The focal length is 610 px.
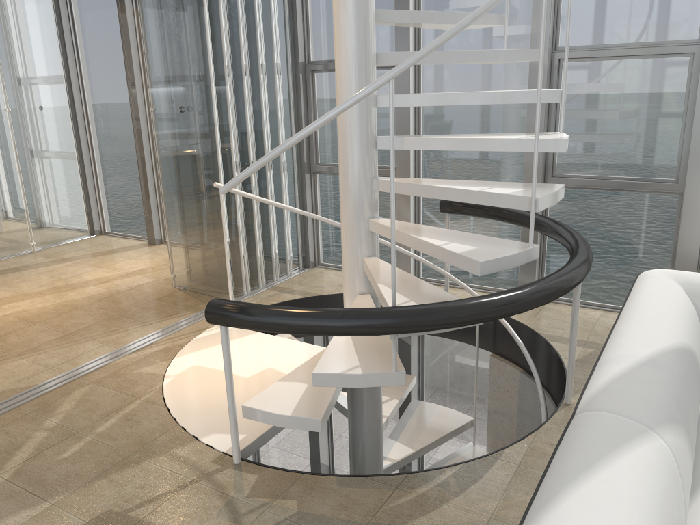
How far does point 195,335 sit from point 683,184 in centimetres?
302

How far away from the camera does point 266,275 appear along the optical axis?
15.4 feet

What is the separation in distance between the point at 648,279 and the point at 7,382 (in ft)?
10.3

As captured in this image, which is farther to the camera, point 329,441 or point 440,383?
point 329,441

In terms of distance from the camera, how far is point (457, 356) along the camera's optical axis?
15.4ft

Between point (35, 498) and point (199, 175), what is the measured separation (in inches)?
94.0

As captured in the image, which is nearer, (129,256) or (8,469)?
(8,469)

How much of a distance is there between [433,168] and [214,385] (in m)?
2.20

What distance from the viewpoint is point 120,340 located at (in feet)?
12.1

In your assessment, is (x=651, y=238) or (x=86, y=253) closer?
(x=651, y=238)

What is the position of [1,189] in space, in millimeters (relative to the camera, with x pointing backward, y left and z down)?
(-5478, 3147, -664)

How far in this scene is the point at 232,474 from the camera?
94.0 inches

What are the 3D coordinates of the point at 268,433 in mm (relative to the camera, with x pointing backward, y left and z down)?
(-2694, 360, 758)

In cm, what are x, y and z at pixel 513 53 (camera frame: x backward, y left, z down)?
(-309, -84, -107)

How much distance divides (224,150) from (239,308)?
2185mm

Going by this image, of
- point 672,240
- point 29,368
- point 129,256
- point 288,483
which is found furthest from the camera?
point 129,256

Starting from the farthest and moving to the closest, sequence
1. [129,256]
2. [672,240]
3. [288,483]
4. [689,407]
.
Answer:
[129,256]
[672,240]
[288,483]
[689,407]

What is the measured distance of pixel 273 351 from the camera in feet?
11.4

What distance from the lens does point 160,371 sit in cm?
327

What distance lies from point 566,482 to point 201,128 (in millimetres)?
3440

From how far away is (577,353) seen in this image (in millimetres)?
3329

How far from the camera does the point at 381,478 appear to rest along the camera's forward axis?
7.65 ft

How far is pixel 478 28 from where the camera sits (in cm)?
351
